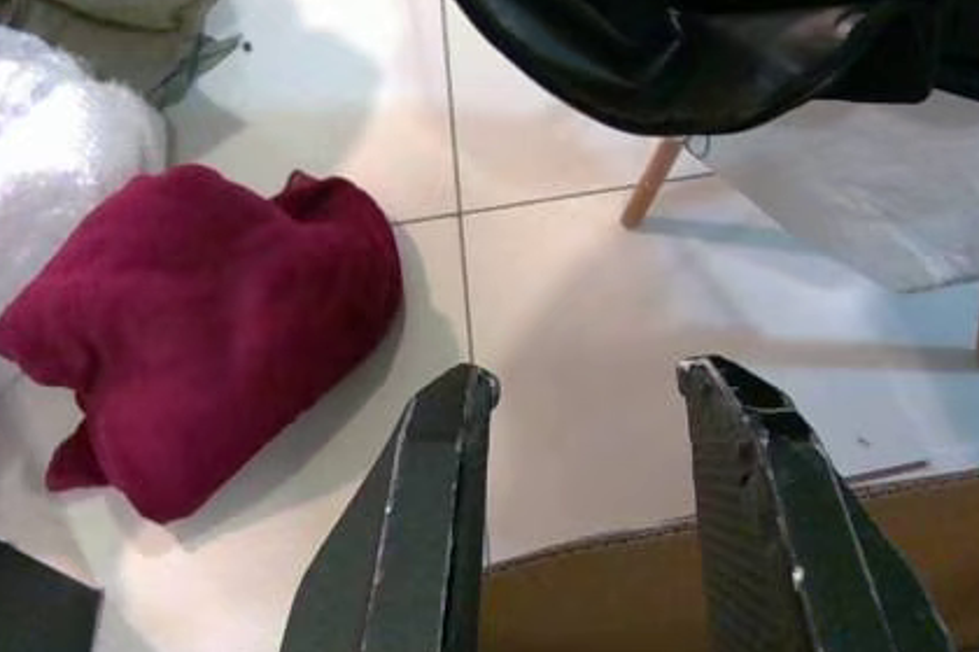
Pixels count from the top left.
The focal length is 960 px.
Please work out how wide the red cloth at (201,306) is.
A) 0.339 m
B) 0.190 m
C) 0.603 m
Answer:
A
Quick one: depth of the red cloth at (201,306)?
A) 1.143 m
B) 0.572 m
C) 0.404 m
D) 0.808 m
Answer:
D
